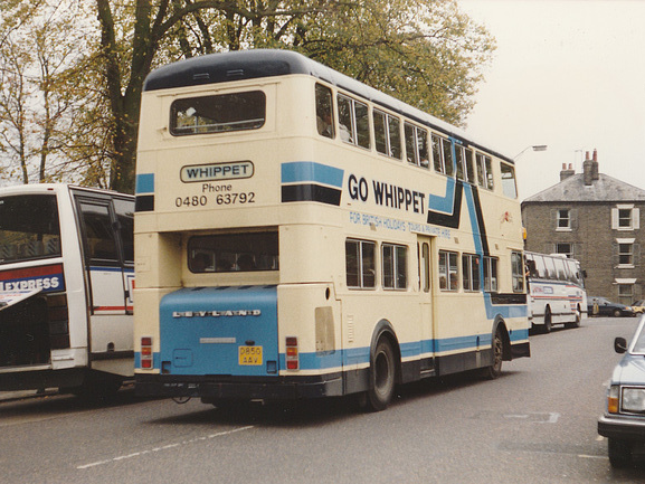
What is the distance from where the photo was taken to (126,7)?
25.9 metres

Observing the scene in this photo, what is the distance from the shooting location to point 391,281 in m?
12.8

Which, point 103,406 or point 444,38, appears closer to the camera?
point 103,406

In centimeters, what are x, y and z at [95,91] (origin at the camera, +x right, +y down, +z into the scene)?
(-604, -402, 2372)

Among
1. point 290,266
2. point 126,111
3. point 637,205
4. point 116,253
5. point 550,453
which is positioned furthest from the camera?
point 637,205

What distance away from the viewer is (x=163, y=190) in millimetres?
11204

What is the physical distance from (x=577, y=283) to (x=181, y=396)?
35.8 metres

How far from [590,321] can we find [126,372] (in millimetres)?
44509

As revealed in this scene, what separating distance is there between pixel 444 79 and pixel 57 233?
18.5 m

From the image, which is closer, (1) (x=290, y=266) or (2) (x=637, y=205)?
(1) (x=290, y=266)

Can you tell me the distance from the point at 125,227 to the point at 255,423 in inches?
172

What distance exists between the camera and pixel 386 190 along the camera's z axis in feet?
41.4

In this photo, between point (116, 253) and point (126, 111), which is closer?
point (116, 253)

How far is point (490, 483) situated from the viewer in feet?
23.2

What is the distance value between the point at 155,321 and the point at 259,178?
2.25 meters

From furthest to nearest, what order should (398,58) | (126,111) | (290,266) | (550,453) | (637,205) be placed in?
(637,205) > (398,58) > (126,111) > (290,266) > (550,453)

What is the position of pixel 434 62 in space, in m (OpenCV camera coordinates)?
(3.50, -5.64, 27.85)

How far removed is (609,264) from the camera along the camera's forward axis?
7044cm

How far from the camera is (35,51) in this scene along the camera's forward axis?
32587 millimetres

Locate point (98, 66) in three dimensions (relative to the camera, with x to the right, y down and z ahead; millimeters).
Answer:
(-5912, -4641, 23565)

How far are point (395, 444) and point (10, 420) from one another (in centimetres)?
596

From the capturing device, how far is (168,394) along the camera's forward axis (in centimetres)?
1100

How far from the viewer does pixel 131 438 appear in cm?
981
